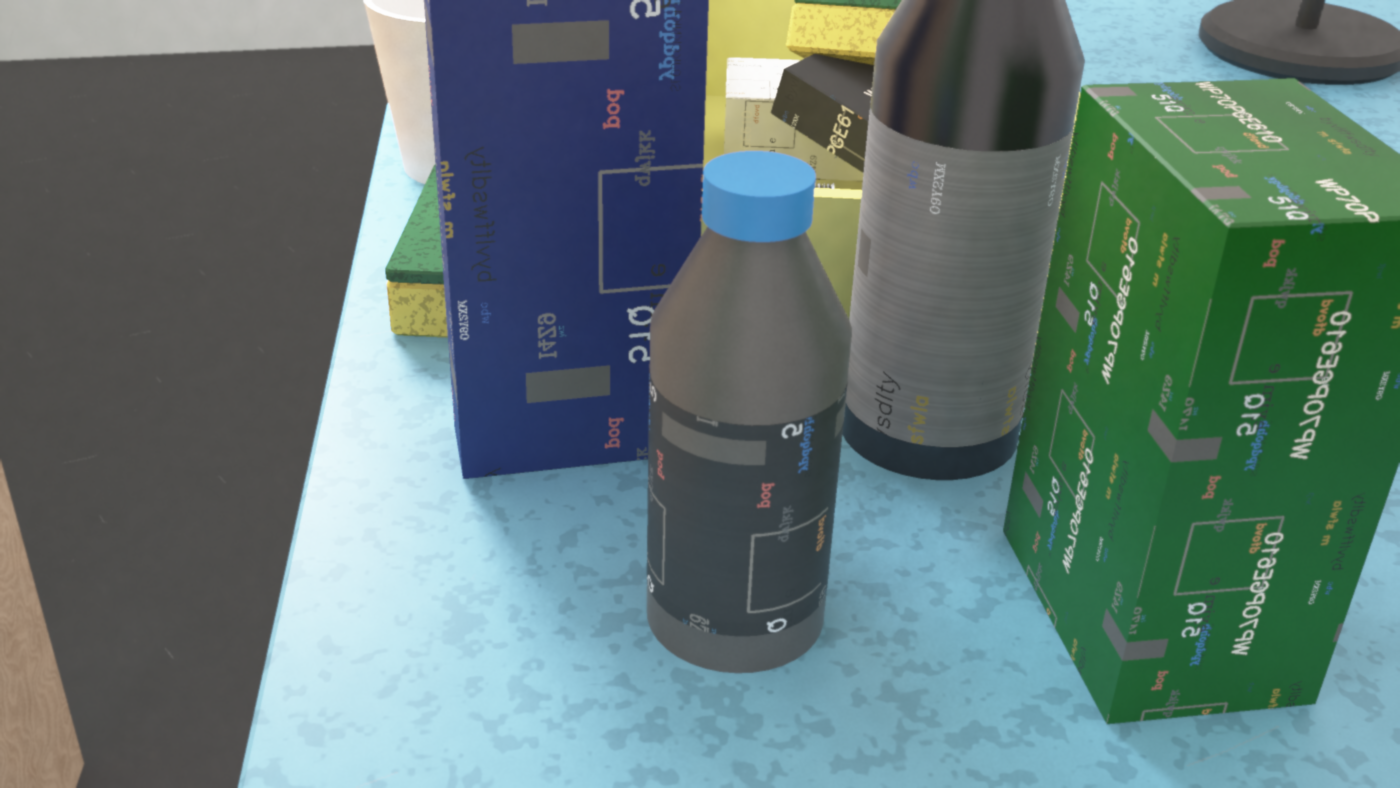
> Estimate the camera's range to the bottle @ (745, 425). Reply in plain English.
The depth at the bottle @ (745, 425) is 15.7 inches.
> So how far away from us is the box @ (1211, 394) in this picture? Reply in plain English.
Looking through the camera, the box @ (1211, 394) is about 14.7 inches away.
> Checking: how far is point (947, 181) from my camera right now? Reply in plain English.
The image puts point (947, 181) at a depth of 18.7 inches.
> What's the depth to point (613, 342)? Reply in plain English.
The distance between the camera and point (613, 342) comes out to 20.2 inches.
